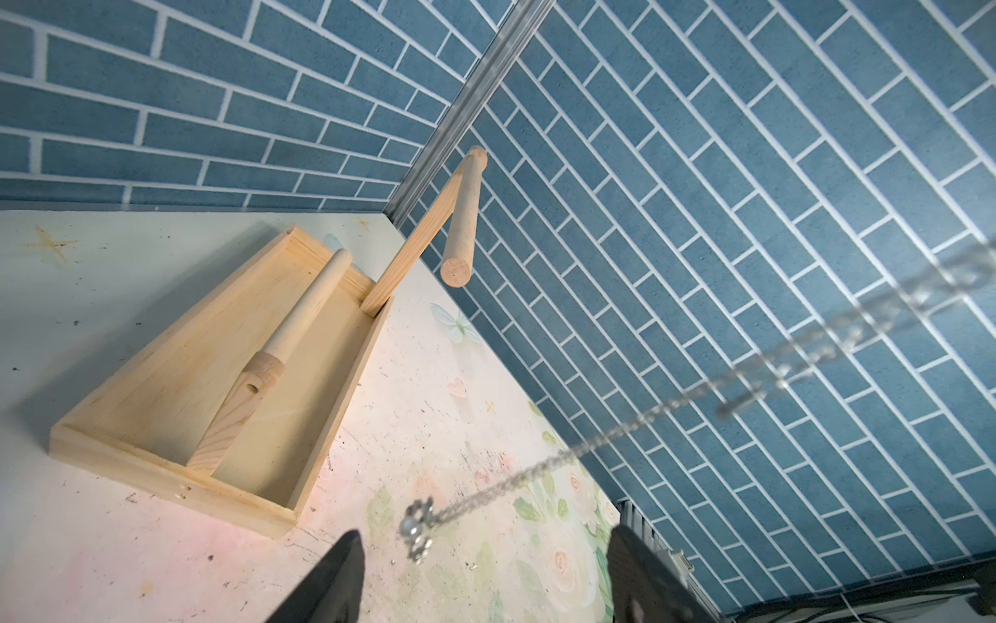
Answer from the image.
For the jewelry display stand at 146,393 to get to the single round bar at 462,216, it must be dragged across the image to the right.
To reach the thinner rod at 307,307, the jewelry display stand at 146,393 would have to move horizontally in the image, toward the right.
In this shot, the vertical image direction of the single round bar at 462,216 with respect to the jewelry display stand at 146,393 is up.
